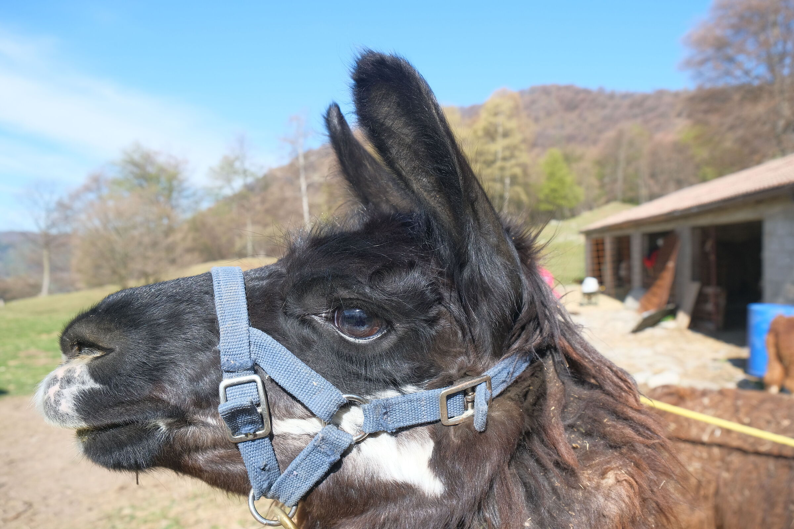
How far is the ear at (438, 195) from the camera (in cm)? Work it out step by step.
Edge pixels: (363, 52), (510, 335)
True size: about 23.0 cm
Size in the image = sqrt((510 - 363)^2 + (335 - 52)^2) = 319 px
Focal length: about 600 px
Distance from the camera = focal length * true size / size in the image = 600 * 23.0 / 319 = 43.3 cm
